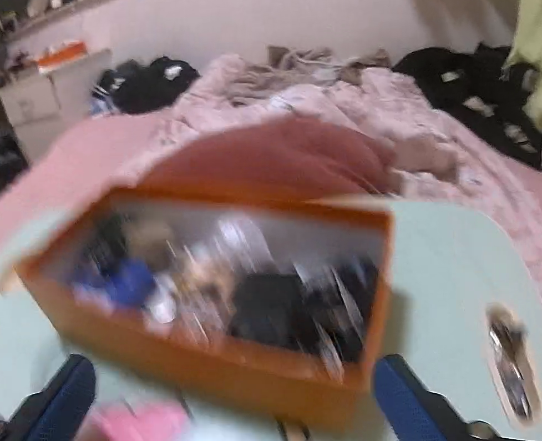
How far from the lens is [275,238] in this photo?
24.0cm

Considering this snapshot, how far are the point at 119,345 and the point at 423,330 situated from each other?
20.3 centimetres

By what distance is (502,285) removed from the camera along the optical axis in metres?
0.24

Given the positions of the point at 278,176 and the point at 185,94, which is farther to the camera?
the point at 185,94

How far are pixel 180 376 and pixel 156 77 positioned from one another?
1.28 m

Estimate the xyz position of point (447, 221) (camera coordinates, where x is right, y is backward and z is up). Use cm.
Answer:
(17.4, -30.6, 0.3)

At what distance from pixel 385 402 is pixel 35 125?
156.9cm

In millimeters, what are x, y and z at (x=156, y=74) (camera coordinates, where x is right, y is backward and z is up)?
(-431, -1214, 585)

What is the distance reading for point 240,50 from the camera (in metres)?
1.24

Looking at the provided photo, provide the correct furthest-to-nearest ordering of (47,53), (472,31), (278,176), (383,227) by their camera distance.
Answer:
(47,53) > (472,31) > (278,176) > (383,227)

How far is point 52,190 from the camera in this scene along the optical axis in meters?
0.80

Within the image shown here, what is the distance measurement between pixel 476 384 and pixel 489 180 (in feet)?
1.87

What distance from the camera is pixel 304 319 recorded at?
193mm

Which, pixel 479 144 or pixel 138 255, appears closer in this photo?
pixel 138 255

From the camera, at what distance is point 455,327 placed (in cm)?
21.2

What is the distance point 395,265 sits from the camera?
26.6 centimetres

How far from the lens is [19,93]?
108.8 cm

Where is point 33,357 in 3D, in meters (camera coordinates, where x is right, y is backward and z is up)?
(-0.191, -0.212, -0.107)

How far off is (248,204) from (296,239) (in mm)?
47

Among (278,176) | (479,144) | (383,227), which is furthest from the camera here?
(479,144)

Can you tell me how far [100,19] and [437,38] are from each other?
1.41 meters

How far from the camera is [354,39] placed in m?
1.12

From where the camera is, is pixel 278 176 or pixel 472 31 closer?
pixel 278 176
